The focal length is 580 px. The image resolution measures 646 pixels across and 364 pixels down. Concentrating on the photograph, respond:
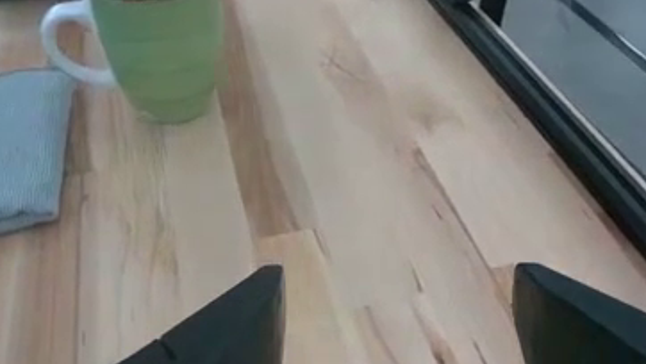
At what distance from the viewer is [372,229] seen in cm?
36.0

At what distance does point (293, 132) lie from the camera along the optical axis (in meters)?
0.428

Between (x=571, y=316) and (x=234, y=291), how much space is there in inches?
2.02

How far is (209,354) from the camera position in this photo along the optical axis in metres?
0.071

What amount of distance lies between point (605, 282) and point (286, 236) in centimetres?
19.0

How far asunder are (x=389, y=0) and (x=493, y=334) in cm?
38.5

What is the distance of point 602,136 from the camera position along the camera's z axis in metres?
0.407

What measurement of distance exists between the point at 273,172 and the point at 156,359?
0.328 m

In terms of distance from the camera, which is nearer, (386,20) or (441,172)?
(441,172)

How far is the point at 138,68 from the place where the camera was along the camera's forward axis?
381mm

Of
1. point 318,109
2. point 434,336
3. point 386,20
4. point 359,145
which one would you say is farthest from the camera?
point 386,20

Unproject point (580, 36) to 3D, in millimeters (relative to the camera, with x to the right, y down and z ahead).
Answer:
(1056, -594, 2328)

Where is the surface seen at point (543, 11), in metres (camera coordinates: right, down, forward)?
(0.957, -0.738, 2.476)

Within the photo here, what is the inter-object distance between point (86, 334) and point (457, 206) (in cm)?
23.2

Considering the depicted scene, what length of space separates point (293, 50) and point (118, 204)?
0.217 metres

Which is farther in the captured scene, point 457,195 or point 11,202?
point 457,195

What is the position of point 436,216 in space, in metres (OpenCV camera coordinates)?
(0.073, 0.022, 0.368)

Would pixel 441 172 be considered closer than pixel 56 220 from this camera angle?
No

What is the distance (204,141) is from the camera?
419 mm

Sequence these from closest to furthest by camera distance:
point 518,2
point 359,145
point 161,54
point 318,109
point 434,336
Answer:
point 434,336 < point 161,54 < point 359,145 < point 318,109 < point 518,2

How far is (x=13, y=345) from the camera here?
11.76 inches

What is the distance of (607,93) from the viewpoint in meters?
2.036

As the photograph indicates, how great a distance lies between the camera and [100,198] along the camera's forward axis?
0.375m
